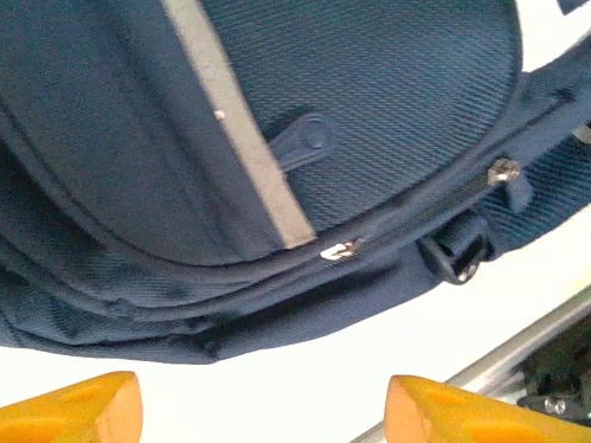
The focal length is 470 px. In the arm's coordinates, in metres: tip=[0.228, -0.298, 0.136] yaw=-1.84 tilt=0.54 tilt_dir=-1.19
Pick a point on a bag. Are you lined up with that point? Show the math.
Bag: pixel (363, 70)
Spot straight below the gripper: (185, 314)
Gap right in the picture ≈ 0.051 m
Gap up in the picture ≈ 0.074 m
Picture right, in the arm's axes = (cos(yaw), sin(yaw)) = (cos(-1.84), sin(-1.84)) = (-0.266, -0.964)
Picture up, in the arm's axes = (-sin(yaw), cos(yaw)) = (0.964, -0.266)
Move = gap right × picture right + gap up × picture up = 0.051 × (-0.266, -0.964) + 0.074 × (0.964, -0.266) = (0.058, -0.069) m
Target = tip + move = (0.228, -0.298) + (0.058, -0.069) = (0.286, -0.367) m
Distance to move = √(0.058² + (-0.069)²) = 0.090 m
Lined up (within 0.02 m)? 0.090 ≥ 0.02, so no
